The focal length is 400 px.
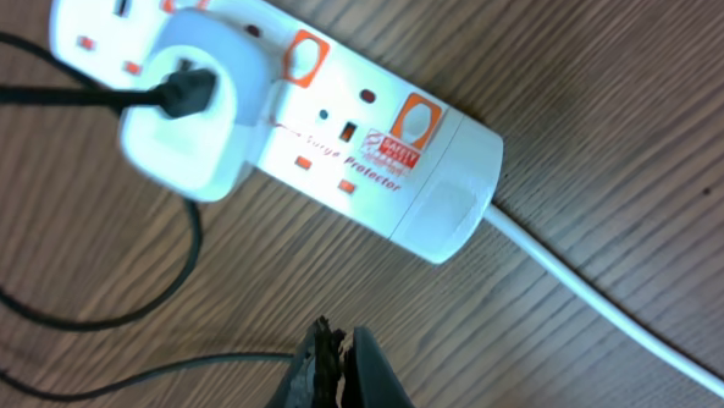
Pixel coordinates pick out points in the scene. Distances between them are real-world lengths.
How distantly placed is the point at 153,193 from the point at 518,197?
19.9cm

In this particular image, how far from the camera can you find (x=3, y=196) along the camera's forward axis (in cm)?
22.9

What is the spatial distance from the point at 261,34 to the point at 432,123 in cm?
8.2

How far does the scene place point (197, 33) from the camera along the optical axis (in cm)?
13.4

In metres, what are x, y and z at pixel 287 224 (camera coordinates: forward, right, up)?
(0.221, -0.042, -0.011)

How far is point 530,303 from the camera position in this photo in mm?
224

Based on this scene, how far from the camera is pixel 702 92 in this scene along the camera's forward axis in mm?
184

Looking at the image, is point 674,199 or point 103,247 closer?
point 674,199

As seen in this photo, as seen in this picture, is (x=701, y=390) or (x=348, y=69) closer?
(x=348, y=69)

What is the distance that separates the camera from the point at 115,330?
0.844 ft

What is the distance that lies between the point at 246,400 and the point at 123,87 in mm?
210

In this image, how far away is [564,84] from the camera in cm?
18.5

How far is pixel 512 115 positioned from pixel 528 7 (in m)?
0.047

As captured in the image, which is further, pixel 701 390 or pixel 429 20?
pixel 701 390

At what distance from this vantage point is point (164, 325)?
9.94 inches

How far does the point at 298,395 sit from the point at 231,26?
0.125 m

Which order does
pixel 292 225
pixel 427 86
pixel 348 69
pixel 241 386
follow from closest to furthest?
pixel 348 69
pixel 427 86
pixel 292 225
pixel 241 386

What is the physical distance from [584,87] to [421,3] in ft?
0.277

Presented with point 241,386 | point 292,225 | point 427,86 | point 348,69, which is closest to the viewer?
point 348,69

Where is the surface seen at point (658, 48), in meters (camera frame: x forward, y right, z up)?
(0.178, 0.132, 0.069)

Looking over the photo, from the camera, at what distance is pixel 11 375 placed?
279mm

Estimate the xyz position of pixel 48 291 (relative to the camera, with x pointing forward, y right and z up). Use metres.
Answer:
(0.250, -0.205, -0.057)

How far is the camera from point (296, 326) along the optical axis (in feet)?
0.800
